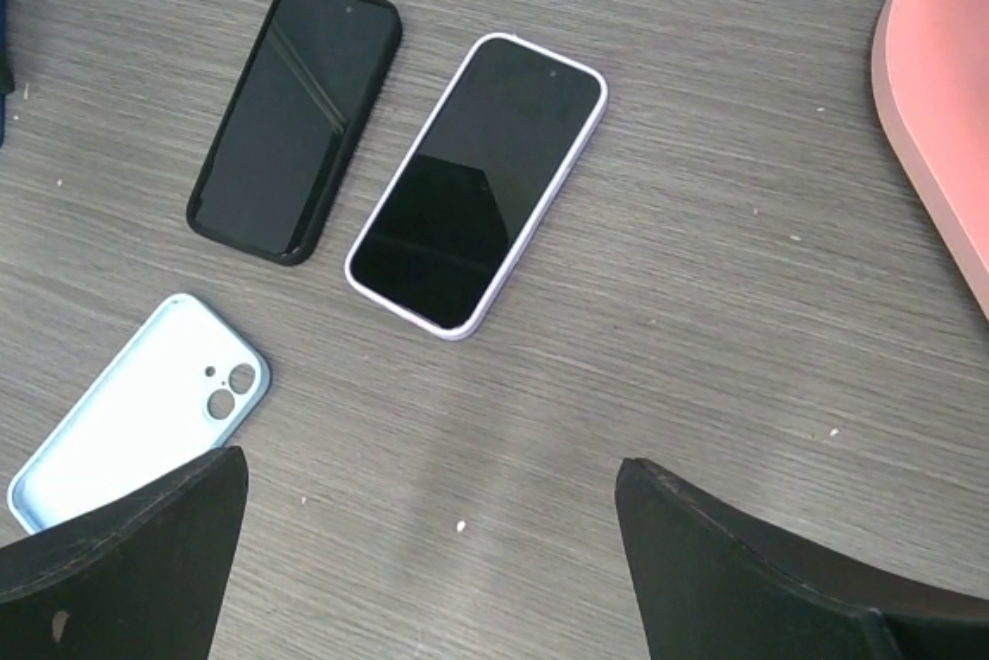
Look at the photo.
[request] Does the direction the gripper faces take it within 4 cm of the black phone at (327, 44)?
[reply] no
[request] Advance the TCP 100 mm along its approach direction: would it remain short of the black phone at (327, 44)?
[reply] yes
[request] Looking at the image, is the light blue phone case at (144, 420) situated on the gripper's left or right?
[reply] left
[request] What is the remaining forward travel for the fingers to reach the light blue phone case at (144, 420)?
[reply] approximately 13.7 cm
